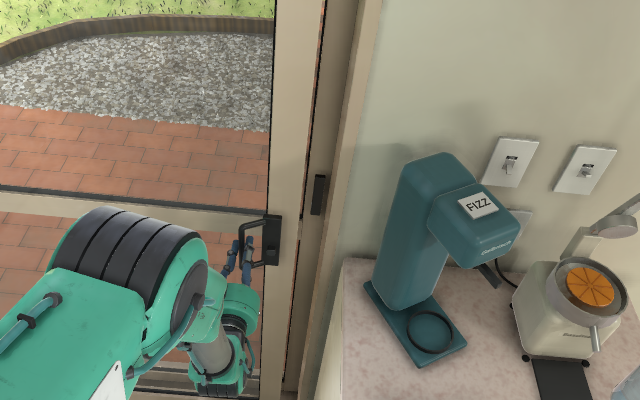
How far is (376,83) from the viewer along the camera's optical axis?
888 mm

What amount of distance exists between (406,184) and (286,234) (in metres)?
0.370

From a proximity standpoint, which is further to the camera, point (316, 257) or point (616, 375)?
point (316, 257)

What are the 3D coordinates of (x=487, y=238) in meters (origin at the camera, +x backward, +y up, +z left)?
(-0.795, -0.056, -0.244)

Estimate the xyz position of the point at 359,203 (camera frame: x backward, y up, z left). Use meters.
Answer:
(-1.090, -0.007, -0.079)

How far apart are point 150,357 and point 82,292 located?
0.288 ft

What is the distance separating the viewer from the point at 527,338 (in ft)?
3.434

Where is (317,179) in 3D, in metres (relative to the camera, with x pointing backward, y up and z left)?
(-1.153, 0.043, 0.005)

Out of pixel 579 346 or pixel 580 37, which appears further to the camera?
pixel 579 346

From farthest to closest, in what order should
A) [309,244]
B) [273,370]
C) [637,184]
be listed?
[273,370] > [309,244] > [637,184]

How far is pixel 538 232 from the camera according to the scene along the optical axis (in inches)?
44.50

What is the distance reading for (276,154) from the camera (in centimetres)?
101.4

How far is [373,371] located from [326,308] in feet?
1.185

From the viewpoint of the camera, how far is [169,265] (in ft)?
1.467

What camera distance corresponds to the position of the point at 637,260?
1.182 m

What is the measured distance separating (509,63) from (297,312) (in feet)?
3.100

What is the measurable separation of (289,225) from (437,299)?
13.69 inches

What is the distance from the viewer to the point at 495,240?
2.636 ft

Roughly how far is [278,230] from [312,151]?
181 millimetres

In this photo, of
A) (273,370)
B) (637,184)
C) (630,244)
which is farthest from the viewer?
(273,370)

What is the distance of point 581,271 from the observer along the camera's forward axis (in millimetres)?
994

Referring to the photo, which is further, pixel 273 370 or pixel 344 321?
pixel 273 370

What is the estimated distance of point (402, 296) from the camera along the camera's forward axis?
1.041 m
